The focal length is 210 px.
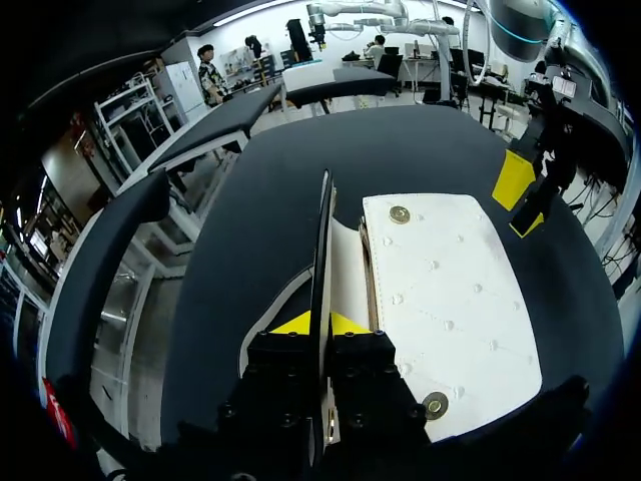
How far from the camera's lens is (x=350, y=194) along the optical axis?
312mm

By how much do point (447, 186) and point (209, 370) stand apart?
1.331 feet

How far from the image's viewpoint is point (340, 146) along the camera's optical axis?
1.393ft

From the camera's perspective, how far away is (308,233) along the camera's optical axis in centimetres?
27.8

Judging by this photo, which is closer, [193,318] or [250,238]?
[193,318]

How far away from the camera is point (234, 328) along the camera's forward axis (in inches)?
8.30

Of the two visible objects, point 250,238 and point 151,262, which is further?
point 151,262

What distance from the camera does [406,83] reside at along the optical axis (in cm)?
377.4

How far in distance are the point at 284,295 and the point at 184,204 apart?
1.049 m

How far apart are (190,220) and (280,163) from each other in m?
0.896

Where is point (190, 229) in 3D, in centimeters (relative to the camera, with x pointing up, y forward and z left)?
(4.8, 105.6, 74.2)

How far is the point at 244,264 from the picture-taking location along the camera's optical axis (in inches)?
10.59

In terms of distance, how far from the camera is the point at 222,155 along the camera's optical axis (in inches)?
105.55

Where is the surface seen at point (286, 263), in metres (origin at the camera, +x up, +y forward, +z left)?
(-0.030, 0.255, 0.041)

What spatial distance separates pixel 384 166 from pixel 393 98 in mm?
4077

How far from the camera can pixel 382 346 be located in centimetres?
7.8

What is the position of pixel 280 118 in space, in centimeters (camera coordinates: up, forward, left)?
(216.2, 335.9, 71.0)

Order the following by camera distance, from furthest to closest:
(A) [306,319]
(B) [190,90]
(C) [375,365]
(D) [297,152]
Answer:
(B) [190,90], (D) [297,152], (A) [306,319], (C) [375,365]

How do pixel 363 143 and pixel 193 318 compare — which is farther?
pixel 363 143

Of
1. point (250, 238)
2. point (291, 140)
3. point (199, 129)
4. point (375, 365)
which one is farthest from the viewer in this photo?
point (199, 129)

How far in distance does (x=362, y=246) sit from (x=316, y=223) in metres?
0.095

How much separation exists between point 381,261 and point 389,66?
14.375 ft

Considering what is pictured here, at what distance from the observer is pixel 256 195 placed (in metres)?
0.368
